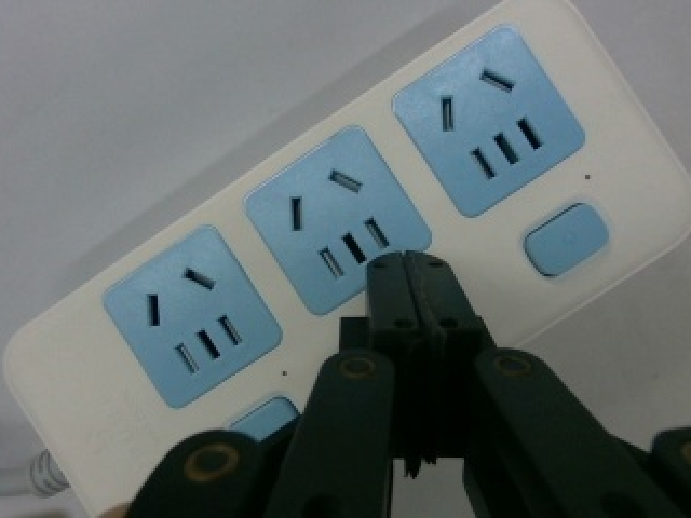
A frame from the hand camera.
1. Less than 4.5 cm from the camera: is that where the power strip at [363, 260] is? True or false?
false
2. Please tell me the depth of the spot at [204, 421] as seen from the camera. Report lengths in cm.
11.5 cm
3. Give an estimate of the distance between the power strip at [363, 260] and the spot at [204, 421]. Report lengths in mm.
55 mm
